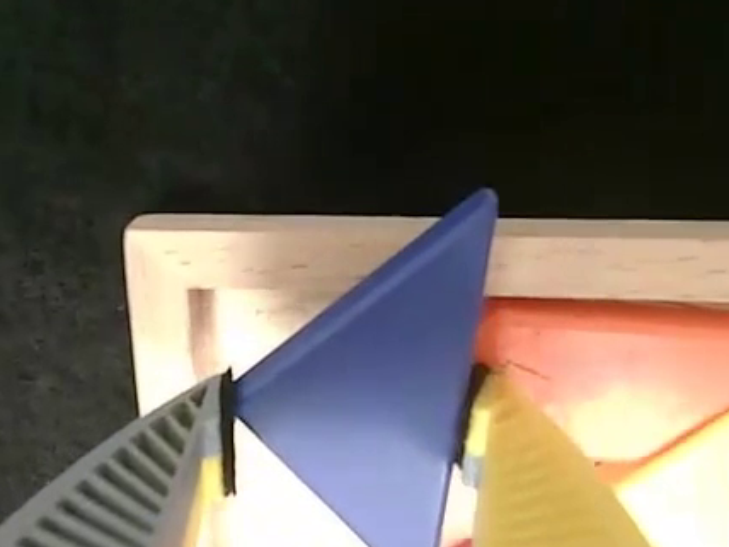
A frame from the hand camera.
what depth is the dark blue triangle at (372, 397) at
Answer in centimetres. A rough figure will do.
11 cm.
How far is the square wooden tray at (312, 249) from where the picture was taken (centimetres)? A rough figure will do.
12 cm.
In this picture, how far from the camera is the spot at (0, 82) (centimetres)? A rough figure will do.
12 cm.
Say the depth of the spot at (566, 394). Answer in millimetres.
129 mm.
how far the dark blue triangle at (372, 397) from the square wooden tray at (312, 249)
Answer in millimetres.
24 mm.
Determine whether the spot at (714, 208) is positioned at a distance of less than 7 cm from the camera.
No.
